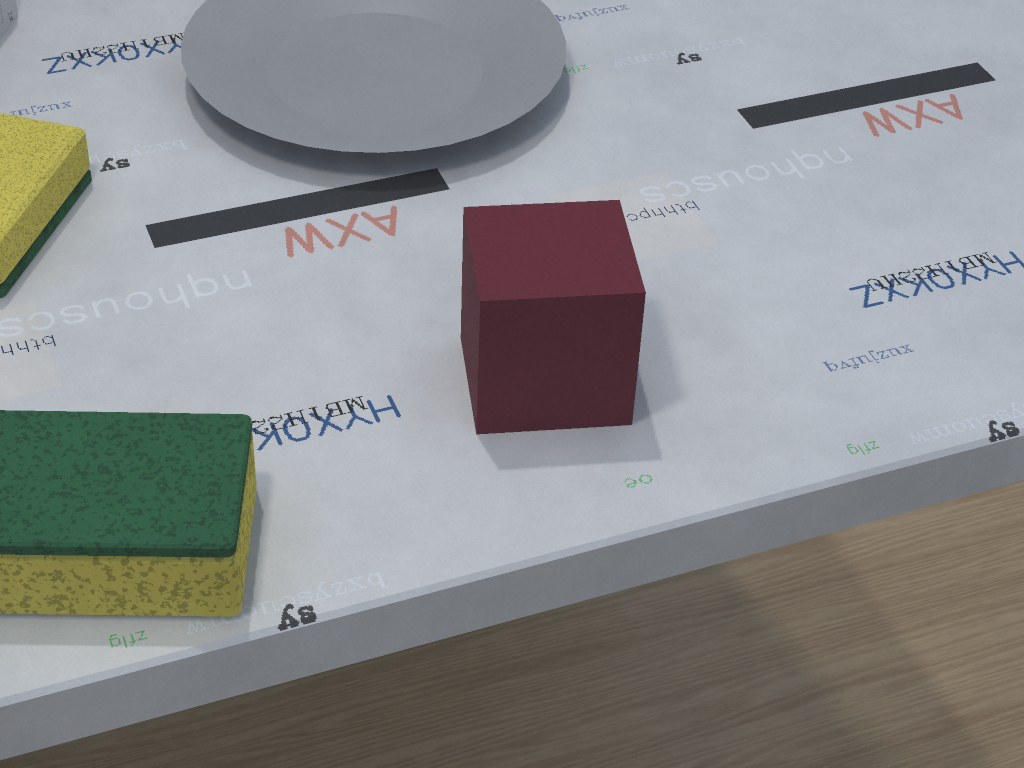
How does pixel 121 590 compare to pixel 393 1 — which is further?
pixel 393 1

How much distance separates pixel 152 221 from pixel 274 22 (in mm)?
156

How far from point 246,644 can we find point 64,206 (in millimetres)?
253

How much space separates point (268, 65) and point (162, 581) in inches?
13.48

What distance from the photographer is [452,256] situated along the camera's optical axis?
0.79 metres

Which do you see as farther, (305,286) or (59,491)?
(305,286)

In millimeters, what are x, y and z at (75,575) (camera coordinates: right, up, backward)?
(-144, -63, -622)

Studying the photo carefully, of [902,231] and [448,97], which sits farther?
[448,97]

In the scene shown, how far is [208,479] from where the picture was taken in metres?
0.64

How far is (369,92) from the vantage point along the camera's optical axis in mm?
876

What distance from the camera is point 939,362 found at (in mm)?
751

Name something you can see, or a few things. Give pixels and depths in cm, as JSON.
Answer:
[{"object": "plate", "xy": [373, 68], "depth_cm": 89.2}]

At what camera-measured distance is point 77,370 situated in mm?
730

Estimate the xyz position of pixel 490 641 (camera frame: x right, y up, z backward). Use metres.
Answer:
(-0.018, -0.219, -1.606)

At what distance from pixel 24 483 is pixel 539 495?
18.2 cm

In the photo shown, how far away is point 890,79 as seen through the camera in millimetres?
908

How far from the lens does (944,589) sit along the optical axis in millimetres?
1669

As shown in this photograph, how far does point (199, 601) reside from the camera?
2.071 ft
